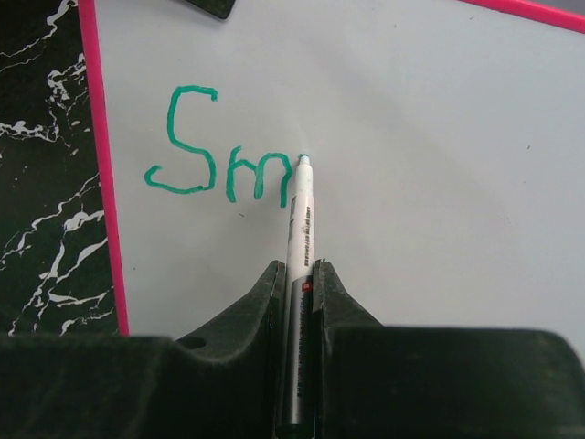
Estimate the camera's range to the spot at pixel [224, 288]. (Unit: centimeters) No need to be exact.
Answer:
25 cm.
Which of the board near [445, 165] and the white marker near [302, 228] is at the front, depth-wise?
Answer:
The white marker.
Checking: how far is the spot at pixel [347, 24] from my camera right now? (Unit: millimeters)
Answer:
155 mm.
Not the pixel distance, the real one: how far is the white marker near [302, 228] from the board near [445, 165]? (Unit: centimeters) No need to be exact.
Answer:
9 cm.
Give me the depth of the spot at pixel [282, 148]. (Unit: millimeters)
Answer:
190 mm.
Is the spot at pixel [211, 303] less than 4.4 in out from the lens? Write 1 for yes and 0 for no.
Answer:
0
